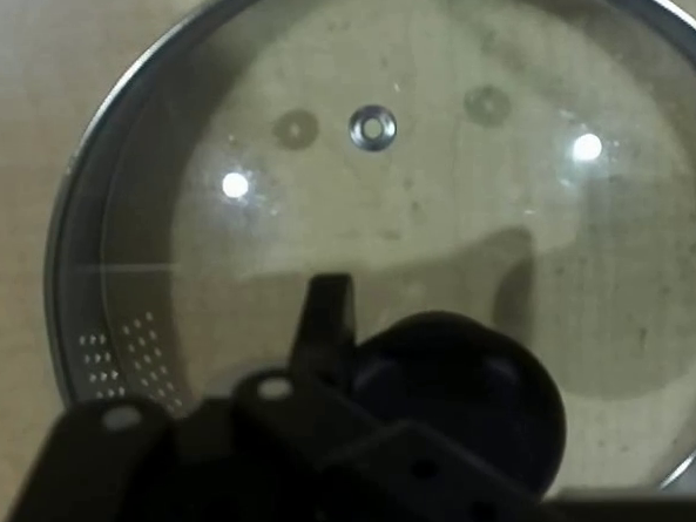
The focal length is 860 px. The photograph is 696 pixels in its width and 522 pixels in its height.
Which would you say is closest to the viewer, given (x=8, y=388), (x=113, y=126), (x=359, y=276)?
(x=113, y=126)

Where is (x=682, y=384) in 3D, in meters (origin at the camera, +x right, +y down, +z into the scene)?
(0.104, 0.038, 0.261)

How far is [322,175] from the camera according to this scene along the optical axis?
24.8 centimetres

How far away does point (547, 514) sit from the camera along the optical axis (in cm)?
8.5

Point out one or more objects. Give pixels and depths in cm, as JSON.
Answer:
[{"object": "knob", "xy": [474, 385], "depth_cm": 17.9}, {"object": "lid", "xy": [426, 198], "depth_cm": 24.7}]

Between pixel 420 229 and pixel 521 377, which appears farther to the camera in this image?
pixel 420 229

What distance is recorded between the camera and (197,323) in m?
0.267

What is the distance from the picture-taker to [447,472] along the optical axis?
0.092m

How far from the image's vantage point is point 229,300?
0.264 m

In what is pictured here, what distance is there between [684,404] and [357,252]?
0.113m

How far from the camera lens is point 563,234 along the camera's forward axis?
24.7 cm

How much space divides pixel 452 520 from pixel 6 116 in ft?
0.685

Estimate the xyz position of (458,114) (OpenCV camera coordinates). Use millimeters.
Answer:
(31, -41, 237)

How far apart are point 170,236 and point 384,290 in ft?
0.211

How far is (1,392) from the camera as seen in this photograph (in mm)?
285

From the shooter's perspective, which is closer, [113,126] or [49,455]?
[49,455]

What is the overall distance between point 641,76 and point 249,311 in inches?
5.24

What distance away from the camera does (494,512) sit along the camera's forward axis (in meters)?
0.086
